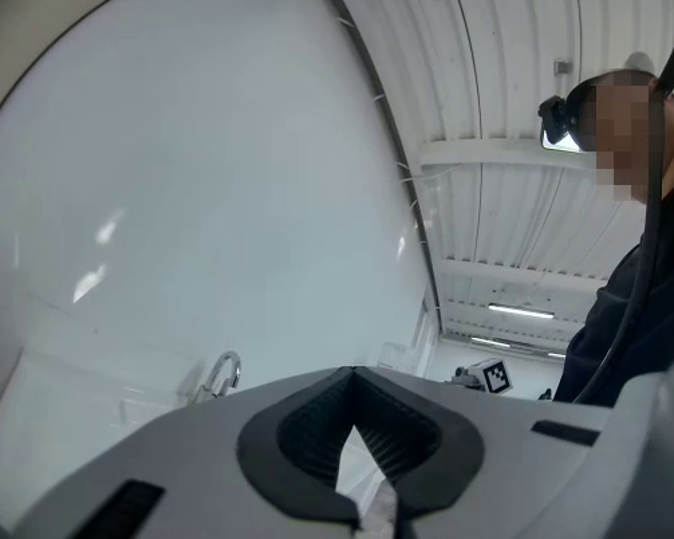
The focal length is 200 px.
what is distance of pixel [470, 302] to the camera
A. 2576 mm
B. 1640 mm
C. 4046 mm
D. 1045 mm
C. 4046 mm
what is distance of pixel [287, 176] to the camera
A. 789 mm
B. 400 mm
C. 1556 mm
A. 789 mm
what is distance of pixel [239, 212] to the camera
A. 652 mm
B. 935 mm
A. 652 mm
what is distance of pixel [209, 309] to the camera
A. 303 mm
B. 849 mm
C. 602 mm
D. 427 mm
C. 602 mm
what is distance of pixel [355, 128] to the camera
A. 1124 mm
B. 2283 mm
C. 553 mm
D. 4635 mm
A. 1124 mm
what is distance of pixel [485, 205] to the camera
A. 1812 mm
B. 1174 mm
A. 1812 mm
